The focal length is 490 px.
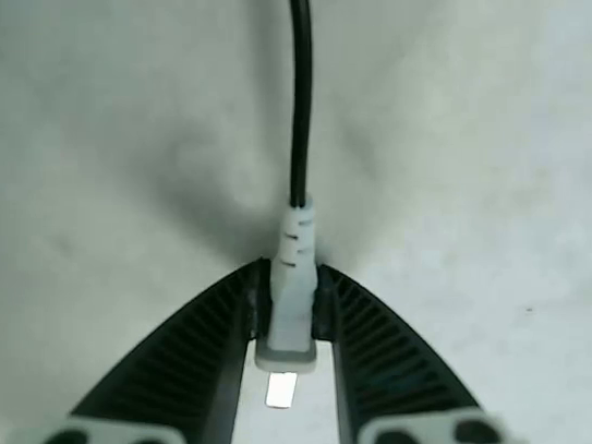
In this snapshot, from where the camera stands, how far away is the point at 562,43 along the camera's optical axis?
0.085 m

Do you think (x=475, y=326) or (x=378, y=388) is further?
(x=475, y=326)

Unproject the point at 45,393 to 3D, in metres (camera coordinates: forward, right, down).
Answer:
(0.155, -0.077, 0.052)

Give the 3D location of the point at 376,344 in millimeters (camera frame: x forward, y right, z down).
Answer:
(99, 16, 25)

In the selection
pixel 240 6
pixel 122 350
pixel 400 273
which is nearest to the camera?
pixel 240 6

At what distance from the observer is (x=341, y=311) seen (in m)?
0.107

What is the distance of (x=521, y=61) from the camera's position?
8.8 cm

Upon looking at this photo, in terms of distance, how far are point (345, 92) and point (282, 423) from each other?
0.106 m

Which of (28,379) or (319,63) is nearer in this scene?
(319,63)

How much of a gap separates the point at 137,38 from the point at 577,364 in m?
0.131

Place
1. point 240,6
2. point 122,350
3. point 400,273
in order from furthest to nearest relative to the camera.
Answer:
point 122,350 → point 400,273 → point 240,6

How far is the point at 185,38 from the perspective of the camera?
0.092 metres

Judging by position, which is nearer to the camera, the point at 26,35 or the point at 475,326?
the point at 26,35

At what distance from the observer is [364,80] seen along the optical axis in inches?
3.64

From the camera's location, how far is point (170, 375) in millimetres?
91

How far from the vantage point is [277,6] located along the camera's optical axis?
3.42 inches

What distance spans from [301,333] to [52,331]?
7.1cm

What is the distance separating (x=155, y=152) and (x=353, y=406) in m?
0.064

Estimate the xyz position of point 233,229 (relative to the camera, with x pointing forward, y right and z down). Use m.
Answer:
(0.114, -0.014, 0.002)

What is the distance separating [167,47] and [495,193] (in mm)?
72

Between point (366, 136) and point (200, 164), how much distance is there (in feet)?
0.117

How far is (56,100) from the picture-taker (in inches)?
3.98

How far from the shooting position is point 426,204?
0.106 meters
